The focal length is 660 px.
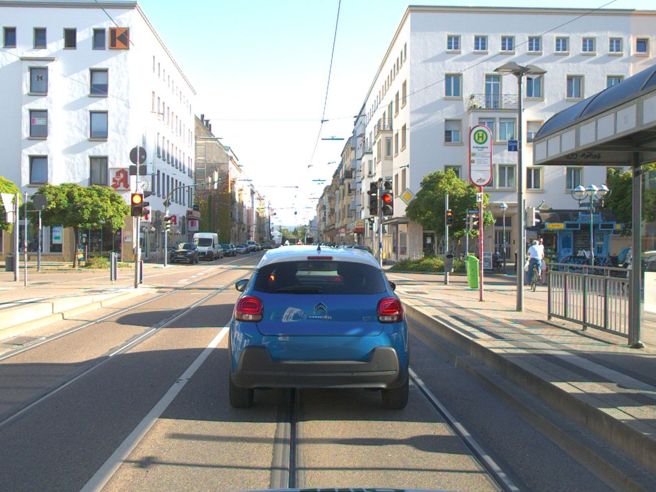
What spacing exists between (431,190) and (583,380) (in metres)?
34.7

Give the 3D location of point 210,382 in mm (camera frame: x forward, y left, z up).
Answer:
(7324, 1304, -1440)

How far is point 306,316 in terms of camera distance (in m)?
5.82

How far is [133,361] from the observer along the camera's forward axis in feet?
28.4

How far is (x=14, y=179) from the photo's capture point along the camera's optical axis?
155 ft

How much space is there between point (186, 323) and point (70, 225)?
28.9m

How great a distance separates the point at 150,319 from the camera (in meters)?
13.4

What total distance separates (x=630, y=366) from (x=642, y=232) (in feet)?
7.70

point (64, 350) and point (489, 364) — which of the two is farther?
point (64, 350)

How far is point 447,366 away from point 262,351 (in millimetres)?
3379

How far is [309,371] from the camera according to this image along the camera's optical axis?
5.71 m

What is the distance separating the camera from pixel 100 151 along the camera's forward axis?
47414 mm

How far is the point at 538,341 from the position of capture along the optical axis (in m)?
8.30

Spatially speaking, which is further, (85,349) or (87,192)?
(87,192)

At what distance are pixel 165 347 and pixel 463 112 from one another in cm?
4219

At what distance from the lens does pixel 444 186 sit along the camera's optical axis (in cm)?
3866

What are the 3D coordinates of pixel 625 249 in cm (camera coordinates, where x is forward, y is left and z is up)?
(2321, -1034, -11)

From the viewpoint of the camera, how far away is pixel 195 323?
41.7 ft

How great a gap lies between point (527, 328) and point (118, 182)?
41910 mm

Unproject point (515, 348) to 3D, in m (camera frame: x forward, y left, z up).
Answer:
(7.73, -2.18, -1.13)

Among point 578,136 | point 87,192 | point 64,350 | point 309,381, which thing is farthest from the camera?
point 87,192

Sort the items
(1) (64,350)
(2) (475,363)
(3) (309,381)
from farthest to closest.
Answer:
(1) (64,350) → (2) (475,363) → (3) (309,381)

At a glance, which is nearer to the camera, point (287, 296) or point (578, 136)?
point (287, 296)
